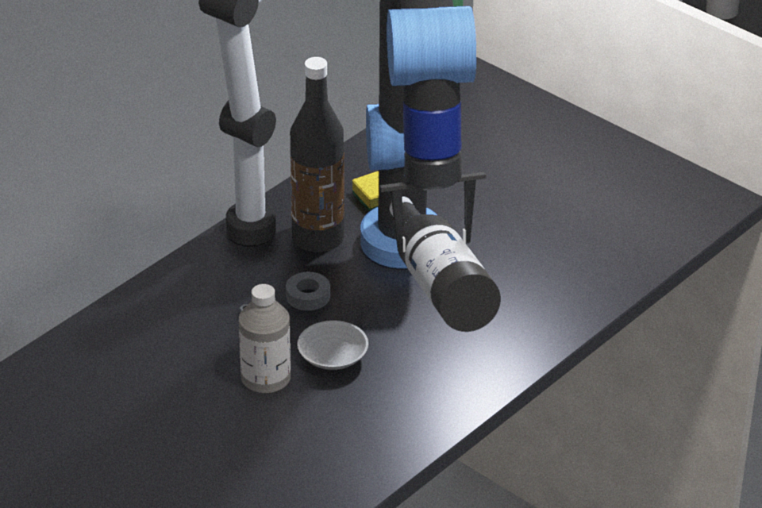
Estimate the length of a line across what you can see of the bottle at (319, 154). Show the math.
Physical size ≈ 7.4 cm
Edge pixels: (291, 155), (343, 154)
Size in pixels = √((343 − 291)² + (155 − 154)²) = 52 px
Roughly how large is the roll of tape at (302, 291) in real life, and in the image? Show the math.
Physical size ≈ 6.1 cm
Edge pixels: (286, 291), (329, 291)
Size in pixels = 329 − 286 = 43 px
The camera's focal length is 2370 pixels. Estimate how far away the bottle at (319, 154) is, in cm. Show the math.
Depth = focal length × physical size ÷ size in pixels = 2370 × 7.4 ÷ 52 = 337.3 cm
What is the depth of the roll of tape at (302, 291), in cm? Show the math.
Depth = focal length × physical size ÷ size in pixels = 2370 × 6.1 ÷ 43 = 336.2 cm
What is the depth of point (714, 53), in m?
3.452
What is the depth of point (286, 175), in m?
5.056
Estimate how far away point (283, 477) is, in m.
3.043
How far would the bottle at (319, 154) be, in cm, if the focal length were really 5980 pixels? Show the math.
Depth = focal length × physical size ÷ size in pixels = 5980 × 7.4 ÷ 52 = 851.0 cm
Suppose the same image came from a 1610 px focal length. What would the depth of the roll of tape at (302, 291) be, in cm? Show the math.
Depth = focal length × physical size ÷ size in pixels = 1610 × 6.1 ÷ 43 = 228.4 cm
